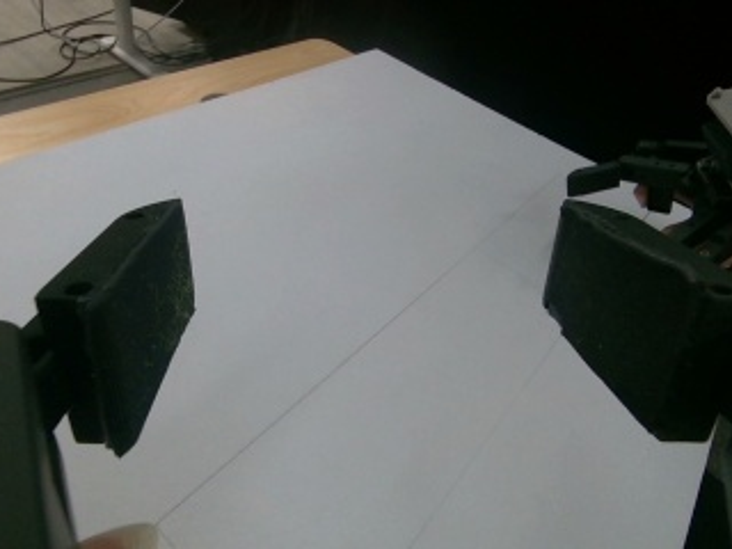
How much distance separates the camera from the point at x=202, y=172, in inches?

Around 16.1 inches

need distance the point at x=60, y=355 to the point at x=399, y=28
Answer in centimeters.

Around 157.3 centimeters

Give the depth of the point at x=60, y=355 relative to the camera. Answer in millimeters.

Around 72 millimeters

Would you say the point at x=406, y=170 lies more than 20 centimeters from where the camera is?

Yes

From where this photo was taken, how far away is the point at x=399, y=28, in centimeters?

Around 145.6 centimeters

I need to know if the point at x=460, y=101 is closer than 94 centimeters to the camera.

Yes

